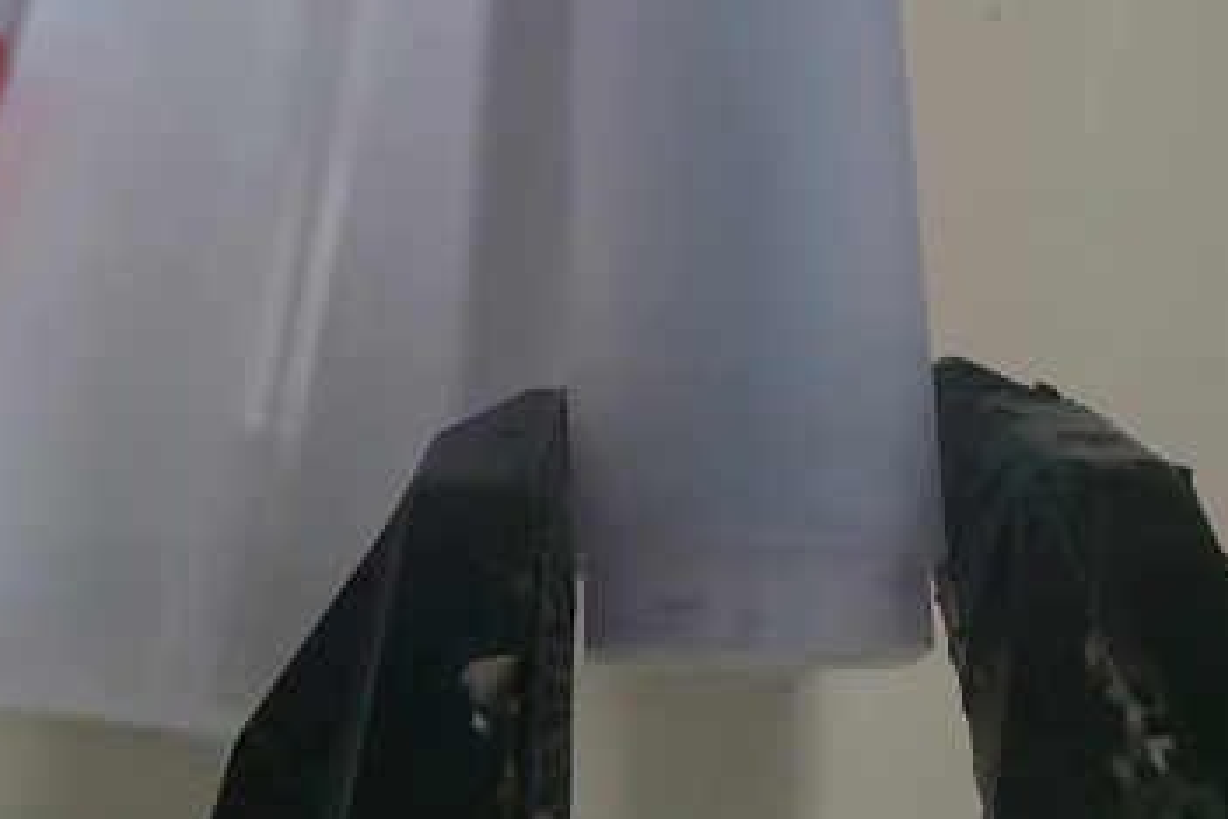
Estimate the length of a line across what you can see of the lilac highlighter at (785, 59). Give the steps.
Real size ≈ 2.6 cm
Edge pixels: (576, 70), (905, 54)
Size in pixels = sqrt((905 - 576)^2 + (70 - 54)^2) = 329 px
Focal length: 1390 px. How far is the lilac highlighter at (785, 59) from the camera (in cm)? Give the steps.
Depth = focal length * real size / size in pixels = 1390 * 2.6 / 329 = 11.0 cm
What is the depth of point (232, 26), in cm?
14.7
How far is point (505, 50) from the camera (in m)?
0.148
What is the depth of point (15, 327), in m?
0.140
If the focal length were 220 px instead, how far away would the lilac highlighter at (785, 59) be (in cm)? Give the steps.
Depth = focal length * real size / size in pixels = 220 * 2.6 / 329 = 1.7 cm
